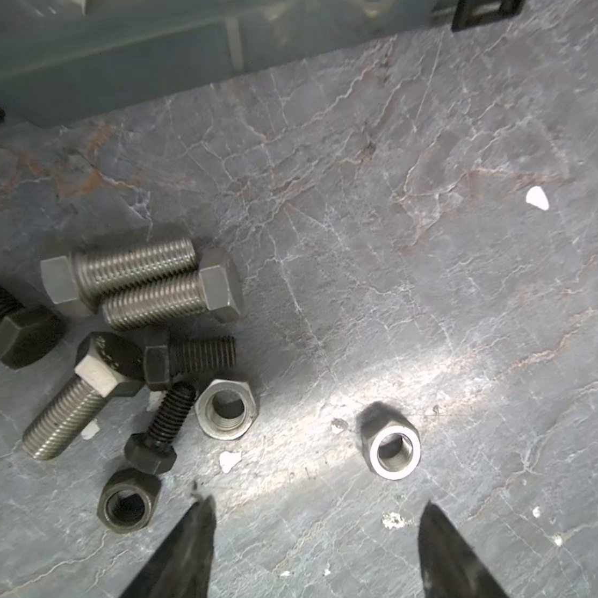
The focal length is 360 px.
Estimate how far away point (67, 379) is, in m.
0.15
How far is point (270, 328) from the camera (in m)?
0.16
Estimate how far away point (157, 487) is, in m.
0.15
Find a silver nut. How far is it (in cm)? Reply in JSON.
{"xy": [227, 404], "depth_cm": 15.6}
